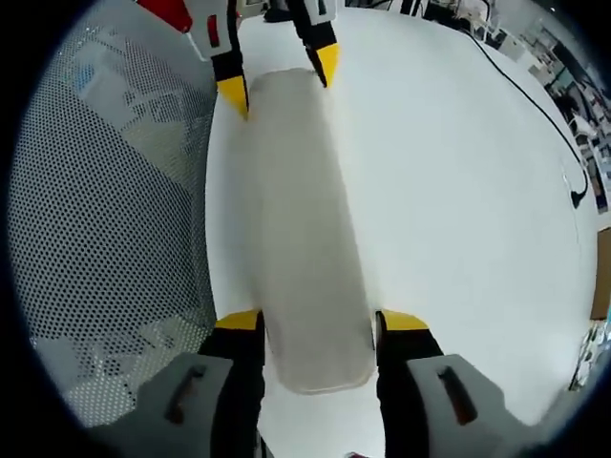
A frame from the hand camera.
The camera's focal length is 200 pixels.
the point at [347, 88] range from camera = 16.9 cm
closer one (the point at [388, 332], the point at [386, 141]) = the point at [388, 332]
the point at [431, 324] camera depth = 11.7 cm
the point at [236, 93] camera distance = 12.2 cm
the point at [196, 308] observed depth = 13.4 cm
measured depth of the point at [452, 195] = 13.9 cm
